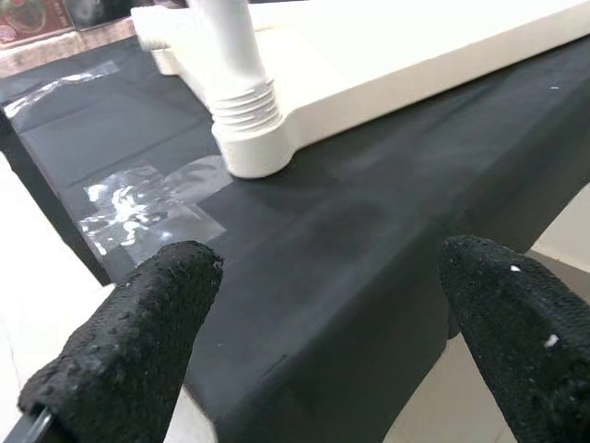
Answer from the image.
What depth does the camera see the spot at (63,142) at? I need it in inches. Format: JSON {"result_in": 16.7}
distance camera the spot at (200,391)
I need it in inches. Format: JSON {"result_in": 6.8}
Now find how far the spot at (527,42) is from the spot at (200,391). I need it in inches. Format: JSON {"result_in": 16.2}
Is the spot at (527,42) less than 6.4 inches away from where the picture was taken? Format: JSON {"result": false}
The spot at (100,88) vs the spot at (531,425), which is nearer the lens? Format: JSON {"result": "spot at (531,425)"}
